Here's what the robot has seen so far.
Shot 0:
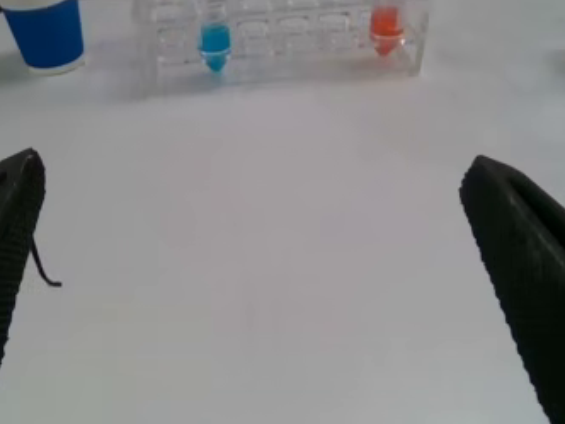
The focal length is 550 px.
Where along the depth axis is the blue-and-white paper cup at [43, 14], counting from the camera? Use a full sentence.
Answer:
From where the picture was taken, the blue-and-white paper cup at [43, 14] is about 45.2 cm away.
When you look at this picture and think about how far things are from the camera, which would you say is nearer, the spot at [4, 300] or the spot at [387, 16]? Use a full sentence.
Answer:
Between the spot at [4, 300] and the spot at [387, 16], the one closer to the camera is the spot at [4, 300].
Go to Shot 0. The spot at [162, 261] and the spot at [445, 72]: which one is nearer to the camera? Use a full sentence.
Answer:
In the comparison between the spot at [162, 261] and the spot at [445, 72], the closer to the camera is the spot at [162, 261].
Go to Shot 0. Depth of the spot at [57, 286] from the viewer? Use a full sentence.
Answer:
The distance between the lens and the spot at [57, 286] is 31.0 cm.
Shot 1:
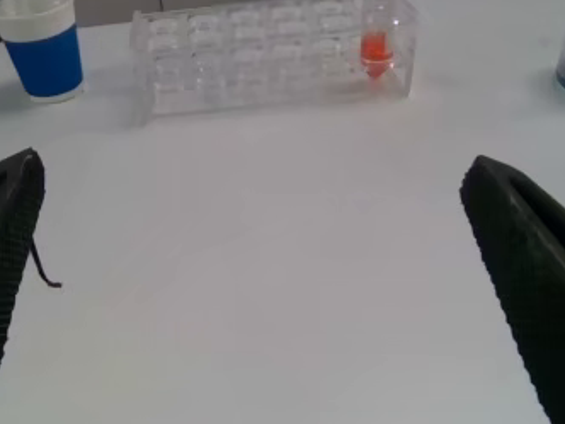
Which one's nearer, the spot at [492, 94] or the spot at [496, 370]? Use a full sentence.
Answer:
From the camera's viewpoint, the closer of the spot at [492, 94] and the spot at [496, 370] is the spot at [496, 370].
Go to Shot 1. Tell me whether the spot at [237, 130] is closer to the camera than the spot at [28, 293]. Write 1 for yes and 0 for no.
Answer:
0
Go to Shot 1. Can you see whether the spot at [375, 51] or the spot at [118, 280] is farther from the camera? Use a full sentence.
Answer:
Of the two, the spot at [375, 51] and the spot at [118, 280], the farther is the spot at [375, 51].
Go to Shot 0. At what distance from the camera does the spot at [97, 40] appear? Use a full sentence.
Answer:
In camera coordinates, the spot at [97, 40] has a depth of 54.4 cm.
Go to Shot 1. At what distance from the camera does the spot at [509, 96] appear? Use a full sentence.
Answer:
From the lens, the spot at [509, 96] is about 49.5 cm away.
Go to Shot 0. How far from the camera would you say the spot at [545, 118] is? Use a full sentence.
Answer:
The distance between the lens and the spot at [545, 118] is 43.6 cm.
